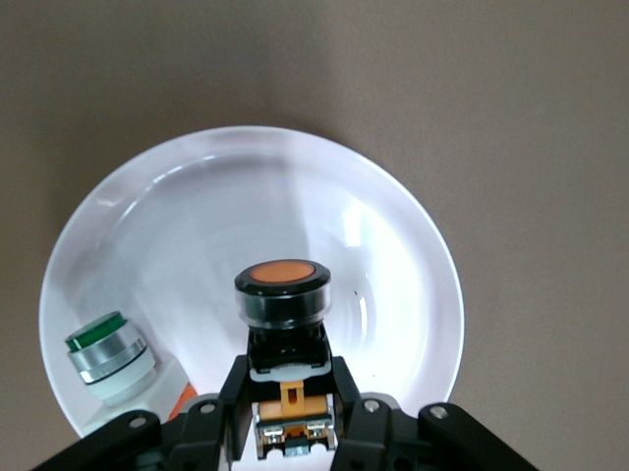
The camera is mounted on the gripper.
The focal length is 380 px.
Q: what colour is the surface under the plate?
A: Brownish grey
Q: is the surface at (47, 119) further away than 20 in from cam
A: no
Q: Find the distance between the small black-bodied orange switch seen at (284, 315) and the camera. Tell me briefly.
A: 4.9 in from the camera.
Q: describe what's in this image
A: A black gripper holds a push-button switch with an orange top over a round white plate, with a green-topped button also on the plate.
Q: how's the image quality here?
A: A bit soft and grainy, with glare on the plate
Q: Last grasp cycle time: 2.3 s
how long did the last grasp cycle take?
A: The last grasp cycle took 2.3 s.
